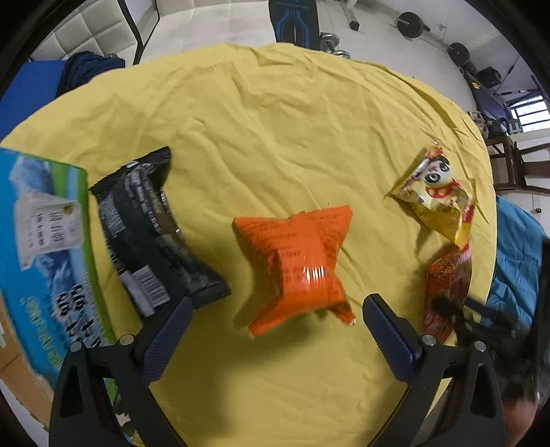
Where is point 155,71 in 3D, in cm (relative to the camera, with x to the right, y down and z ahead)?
(-12.1, -16.4, 14.0)

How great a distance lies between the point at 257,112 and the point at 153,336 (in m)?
0.17

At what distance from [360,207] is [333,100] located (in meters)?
0.11

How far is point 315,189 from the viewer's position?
172mm

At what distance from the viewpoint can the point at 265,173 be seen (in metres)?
0.17

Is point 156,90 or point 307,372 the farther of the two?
point 307,372

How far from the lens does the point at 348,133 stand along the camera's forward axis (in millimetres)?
171

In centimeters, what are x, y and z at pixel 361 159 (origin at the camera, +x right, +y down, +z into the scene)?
(7.8, -6.7, 17.5)

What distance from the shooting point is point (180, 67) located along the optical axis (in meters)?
0.14

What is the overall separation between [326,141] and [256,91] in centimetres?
7.8

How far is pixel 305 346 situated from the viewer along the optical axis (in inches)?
7.30

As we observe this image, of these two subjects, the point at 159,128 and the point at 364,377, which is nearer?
the point at 159,128

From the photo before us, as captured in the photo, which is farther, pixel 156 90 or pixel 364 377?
pixel 364 377

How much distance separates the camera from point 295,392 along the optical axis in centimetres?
19.1

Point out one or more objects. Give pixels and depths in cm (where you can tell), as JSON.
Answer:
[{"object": "yellow cloth", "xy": [275, 120], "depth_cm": 16.1}, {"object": "orange bag", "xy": [295, 264]}, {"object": "yellow panda bag", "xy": [436, 192], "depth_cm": 16.7}, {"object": "black bag", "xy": [151, 226]}]

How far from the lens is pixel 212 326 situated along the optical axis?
0.542ft

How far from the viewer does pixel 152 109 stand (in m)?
0.14

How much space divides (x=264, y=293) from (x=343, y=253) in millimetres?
78
